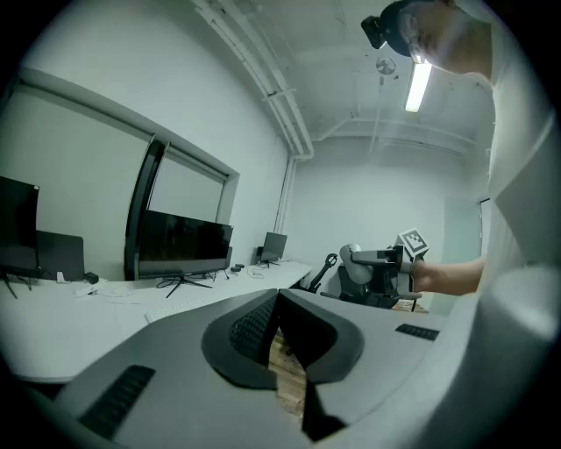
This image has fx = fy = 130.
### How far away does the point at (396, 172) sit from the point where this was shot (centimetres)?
181.1 centimetres.

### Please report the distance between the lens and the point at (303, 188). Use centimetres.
244.6 centimetres.

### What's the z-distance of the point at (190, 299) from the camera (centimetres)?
62.4 centimetres.

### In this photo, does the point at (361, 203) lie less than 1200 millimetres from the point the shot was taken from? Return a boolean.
False

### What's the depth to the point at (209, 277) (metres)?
0.981 metres.

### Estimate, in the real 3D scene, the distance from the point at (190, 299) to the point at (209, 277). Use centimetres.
36.1 centimetres.

